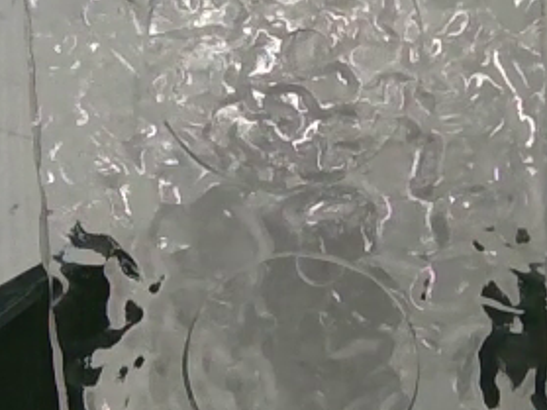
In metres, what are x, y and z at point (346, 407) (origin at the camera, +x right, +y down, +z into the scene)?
(0.011, 0.031, 0.119)

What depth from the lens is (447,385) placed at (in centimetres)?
11.8

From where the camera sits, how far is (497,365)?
4.61 inches

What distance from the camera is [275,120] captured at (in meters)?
0.117

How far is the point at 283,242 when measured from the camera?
0.119 m

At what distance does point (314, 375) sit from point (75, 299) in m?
0.040

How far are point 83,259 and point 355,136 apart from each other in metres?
0.047

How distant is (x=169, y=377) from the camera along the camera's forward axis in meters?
0.125

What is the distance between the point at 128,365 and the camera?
12.6cm

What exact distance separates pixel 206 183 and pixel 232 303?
0.75 inches

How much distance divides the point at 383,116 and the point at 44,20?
5.4 cm

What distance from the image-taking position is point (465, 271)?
0.116 meters

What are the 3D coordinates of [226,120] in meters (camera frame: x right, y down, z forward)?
(-0.007, -0.013, 0.118)

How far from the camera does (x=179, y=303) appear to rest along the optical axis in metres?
0.123

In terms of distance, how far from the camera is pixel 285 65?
11.5 centimetres

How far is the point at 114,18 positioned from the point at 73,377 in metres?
0.058

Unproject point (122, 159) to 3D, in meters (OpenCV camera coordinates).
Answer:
(-0.023, -0.007, 0.122)
